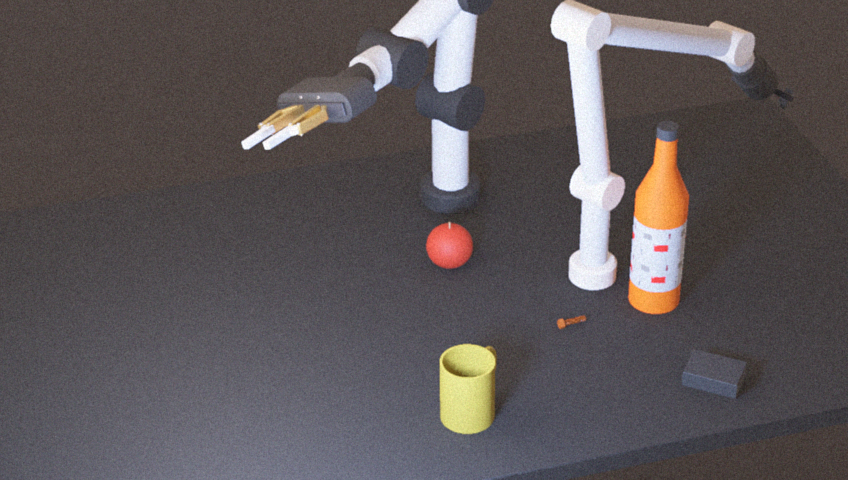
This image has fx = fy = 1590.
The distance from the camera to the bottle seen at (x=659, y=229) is 2.29 m.
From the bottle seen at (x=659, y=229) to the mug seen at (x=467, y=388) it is 0.39 m.
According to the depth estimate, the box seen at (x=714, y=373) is 2.22 m from the camera.
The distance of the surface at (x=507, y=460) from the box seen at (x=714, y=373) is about 0.33 m.
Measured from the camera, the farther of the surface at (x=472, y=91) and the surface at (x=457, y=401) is the surface at (x=472, y=91).
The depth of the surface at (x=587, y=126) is 2.26 m.
